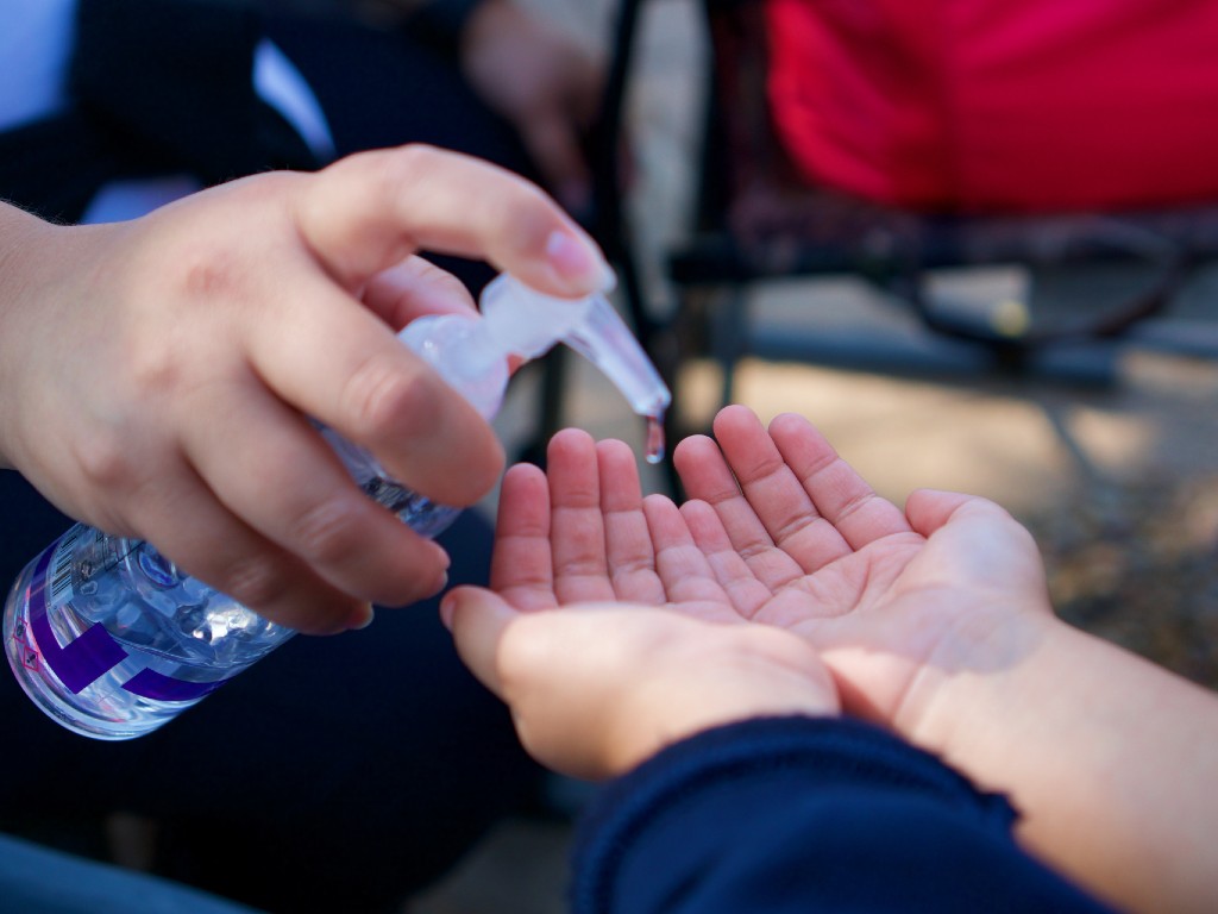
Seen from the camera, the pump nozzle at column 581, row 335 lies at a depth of 28 centimetres.
